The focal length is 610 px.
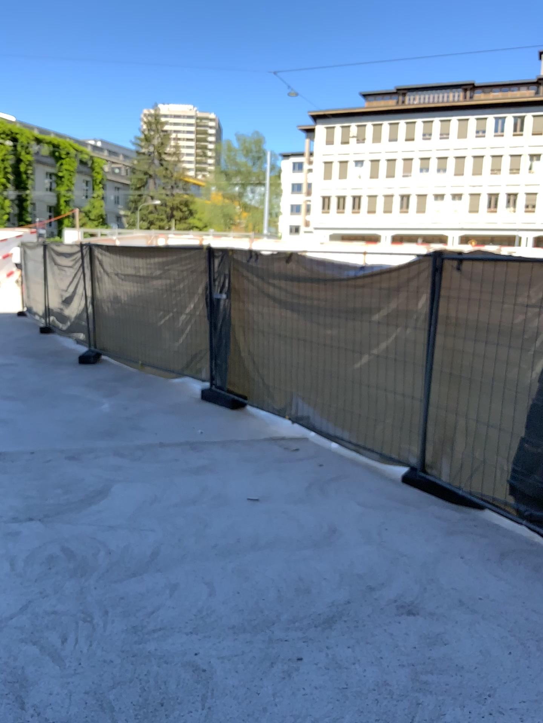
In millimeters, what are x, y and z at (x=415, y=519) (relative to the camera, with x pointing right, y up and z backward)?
(976, -1094, -4156)

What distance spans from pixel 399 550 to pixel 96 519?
6.28 ft

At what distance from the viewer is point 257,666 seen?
96.8 inches

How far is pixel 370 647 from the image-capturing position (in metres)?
2.63

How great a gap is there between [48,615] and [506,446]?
3.24 m

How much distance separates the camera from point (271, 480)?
4.91 metres

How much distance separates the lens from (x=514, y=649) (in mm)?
2660

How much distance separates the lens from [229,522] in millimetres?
3975

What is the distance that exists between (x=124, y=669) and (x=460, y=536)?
2327mm

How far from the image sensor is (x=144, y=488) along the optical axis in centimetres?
457

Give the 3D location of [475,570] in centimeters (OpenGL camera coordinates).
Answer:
(113, -118, -341)

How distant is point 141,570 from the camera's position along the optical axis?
3.24 meters

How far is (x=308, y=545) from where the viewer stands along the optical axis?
366 cm

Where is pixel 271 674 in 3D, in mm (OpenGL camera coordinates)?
(-5, -1249, -2408)

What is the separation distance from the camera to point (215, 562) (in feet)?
11.1
